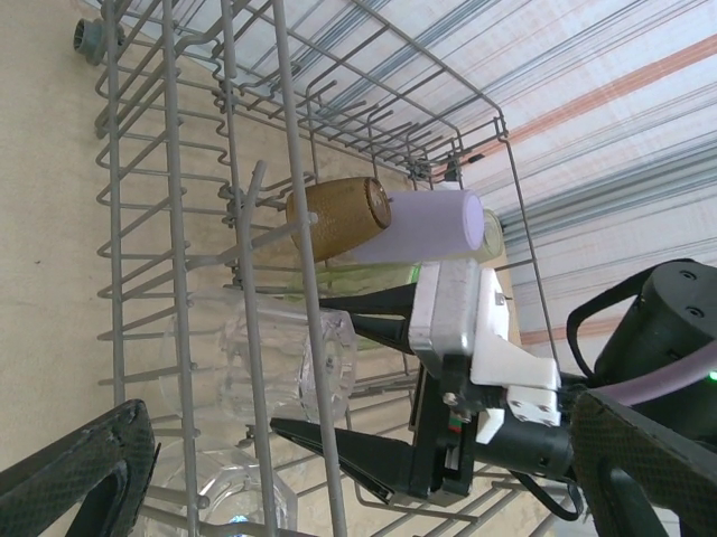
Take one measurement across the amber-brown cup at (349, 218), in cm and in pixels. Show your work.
Physical size: about 6.2 cm
Edge pixels: (345, 179), (353, 247)
Apparent size = sqrt((353 - 345)^2 + (247 - 179)^2) = 68 px
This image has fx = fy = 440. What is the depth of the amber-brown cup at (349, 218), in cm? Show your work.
Distance from the camera = focal length * physical size / apparent size = 440 * 6.2 / 68 = 40.1 cm
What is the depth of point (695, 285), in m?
0.176
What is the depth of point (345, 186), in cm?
39.0
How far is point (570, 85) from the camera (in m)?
0.591
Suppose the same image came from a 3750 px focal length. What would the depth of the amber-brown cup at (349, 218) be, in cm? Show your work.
Distance from the camera = focal length * physical size / apparent size = 3750 * 6.2 / 68 = 341.9 cm
